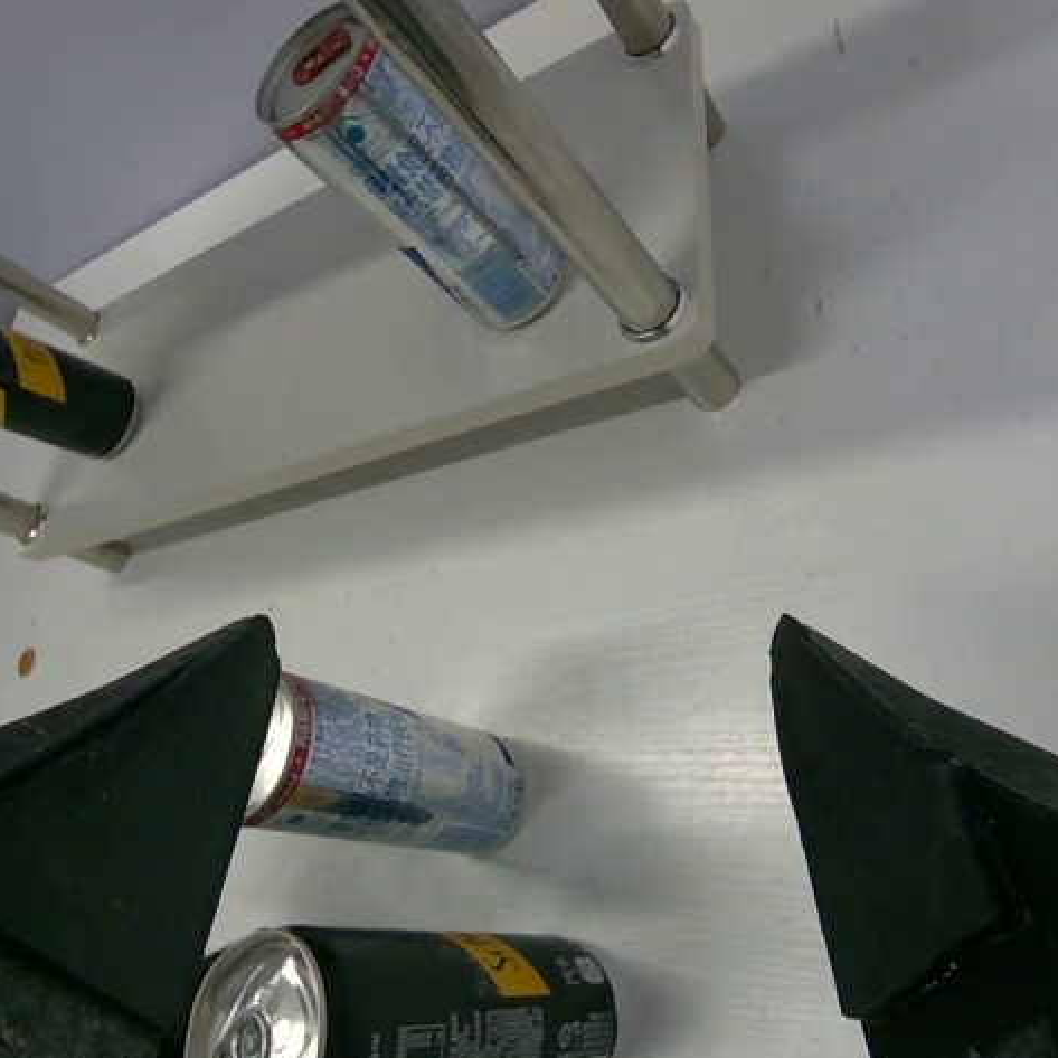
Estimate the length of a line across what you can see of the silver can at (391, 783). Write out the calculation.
True size ≈ 4.9 cm
Edges: (376, 842), (411, 710)
Apparent size = √((411 - 376)² + (842 - 710)²) = 137 px
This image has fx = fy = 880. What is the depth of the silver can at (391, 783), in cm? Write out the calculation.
Distance = focal length × true size / apparent size = 880 × 4.9 / 137 = 31.5 cm
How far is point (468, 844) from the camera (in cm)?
35.8
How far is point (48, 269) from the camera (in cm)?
89.2
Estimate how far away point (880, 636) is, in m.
0.318
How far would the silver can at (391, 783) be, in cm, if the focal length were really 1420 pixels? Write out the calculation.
Distance = focal length × true size / apparent size = 1420 × 4.9 / 137 = 50.8 cm
